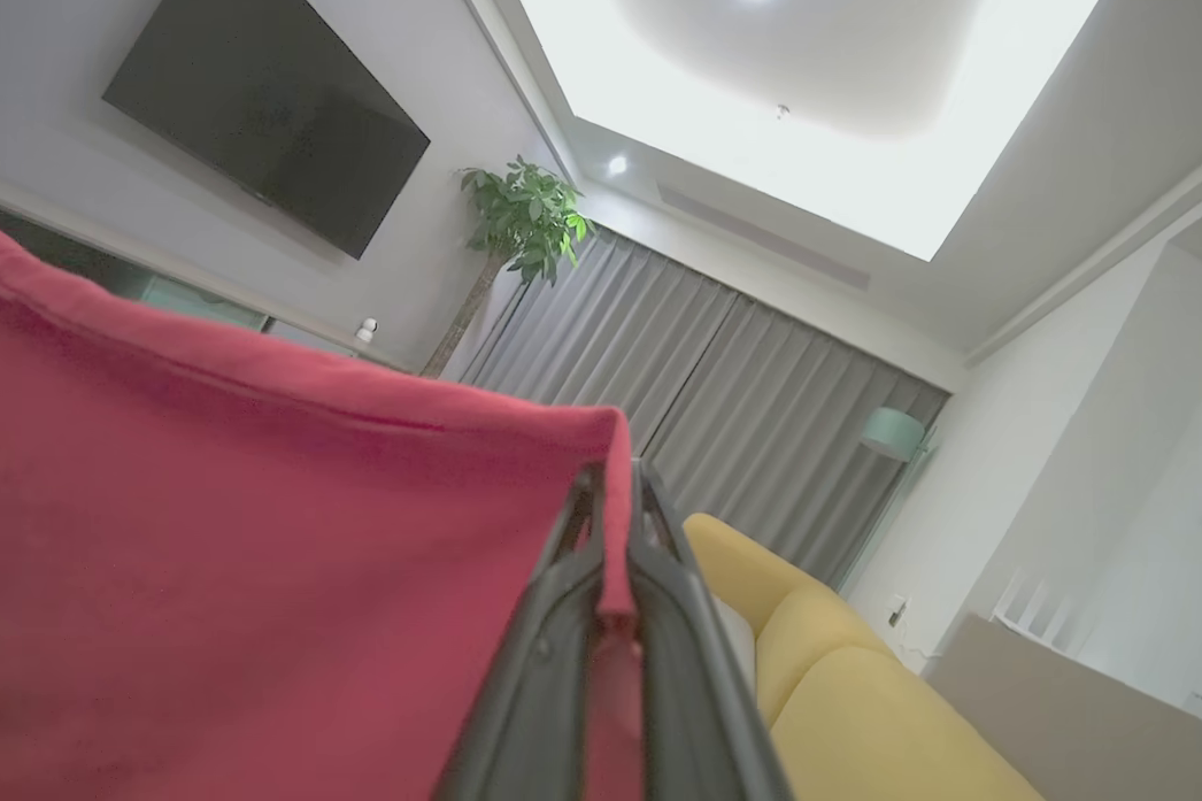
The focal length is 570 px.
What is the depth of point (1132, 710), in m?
0.84
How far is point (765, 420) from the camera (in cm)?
379.9
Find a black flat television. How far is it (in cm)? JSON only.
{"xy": [266, 156], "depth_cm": 220.3}
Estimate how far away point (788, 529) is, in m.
3.67
